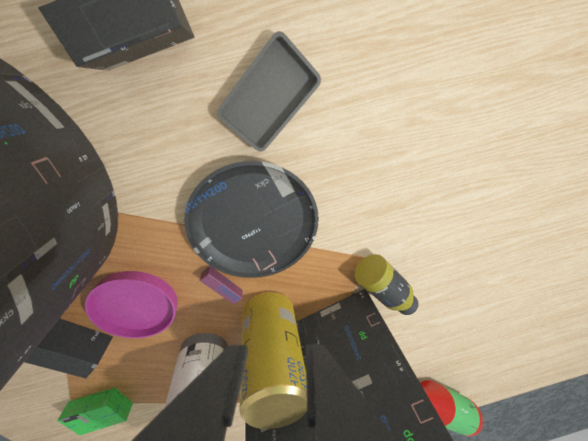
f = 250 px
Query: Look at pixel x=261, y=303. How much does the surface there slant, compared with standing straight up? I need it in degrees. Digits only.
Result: 0
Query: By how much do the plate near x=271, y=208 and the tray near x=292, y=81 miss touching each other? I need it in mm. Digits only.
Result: 9
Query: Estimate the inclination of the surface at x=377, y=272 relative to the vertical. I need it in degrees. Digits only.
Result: 0
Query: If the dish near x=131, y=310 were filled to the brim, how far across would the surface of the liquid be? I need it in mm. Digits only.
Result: 87
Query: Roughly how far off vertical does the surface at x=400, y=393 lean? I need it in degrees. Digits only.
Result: 0
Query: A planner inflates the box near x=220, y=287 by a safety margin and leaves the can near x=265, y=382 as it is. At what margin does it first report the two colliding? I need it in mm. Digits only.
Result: 15
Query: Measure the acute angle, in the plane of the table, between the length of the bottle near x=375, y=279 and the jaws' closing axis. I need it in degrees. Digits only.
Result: 49
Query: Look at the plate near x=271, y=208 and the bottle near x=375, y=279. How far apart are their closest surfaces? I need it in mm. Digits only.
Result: 74
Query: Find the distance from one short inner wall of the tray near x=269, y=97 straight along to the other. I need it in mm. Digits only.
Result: 76
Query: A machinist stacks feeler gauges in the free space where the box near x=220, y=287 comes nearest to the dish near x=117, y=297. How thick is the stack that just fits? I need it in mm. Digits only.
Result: 40
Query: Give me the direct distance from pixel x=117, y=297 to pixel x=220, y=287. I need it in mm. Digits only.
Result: 117
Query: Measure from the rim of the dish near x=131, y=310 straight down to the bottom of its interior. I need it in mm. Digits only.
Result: 11
